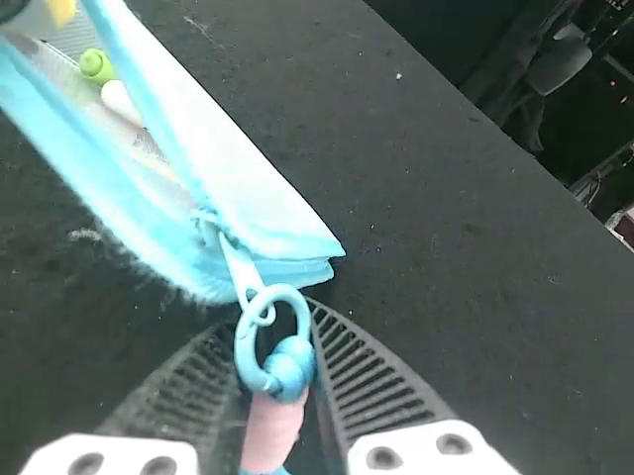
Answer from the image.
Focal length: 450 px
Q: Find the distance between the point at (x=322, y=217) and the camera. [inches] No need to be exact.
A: Close to 12 inches.
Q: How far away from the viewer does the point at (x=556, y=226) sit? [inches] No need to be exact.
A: Looks like 15 inches.
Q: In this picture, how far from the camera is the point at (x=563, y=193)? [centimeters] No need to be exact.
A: Roughly 41 centimeters.
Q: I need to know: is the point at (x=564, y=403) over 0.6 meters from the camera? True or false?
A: False
